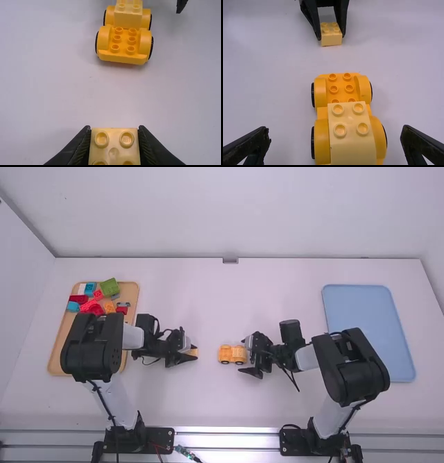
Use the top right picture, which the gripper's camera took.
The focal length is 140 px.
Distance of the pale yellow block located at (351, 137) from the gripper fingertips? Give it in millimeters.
12
